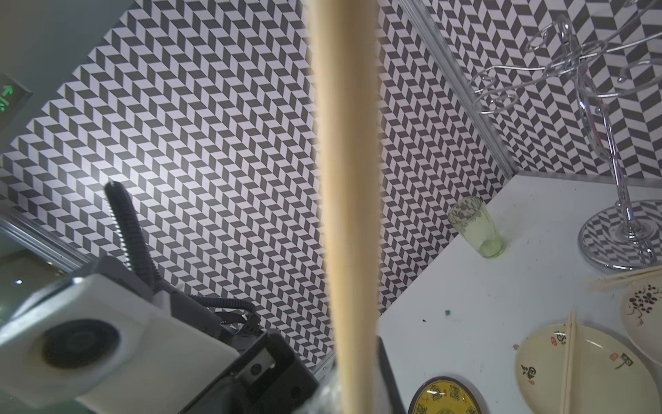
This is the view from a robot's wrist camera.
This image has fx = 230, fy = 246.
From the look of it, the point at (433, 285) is 25.1 in from the camera.
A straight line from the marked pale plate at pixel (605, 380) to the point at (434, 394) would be 10.0 in long.
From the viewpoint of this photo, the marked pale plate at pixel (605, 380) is 12.2 in away.
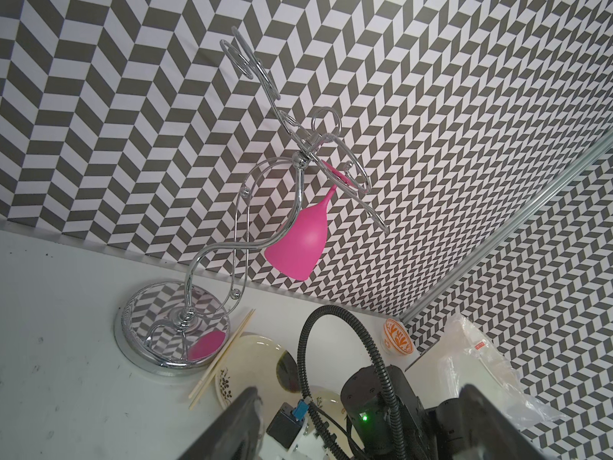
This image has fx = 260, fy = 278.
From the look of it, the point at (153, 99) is 14.6 in from the camera.
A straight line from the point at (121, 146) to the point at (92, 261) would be 6.9 in long.
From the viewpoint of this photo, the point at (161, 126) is 15.4 in away.
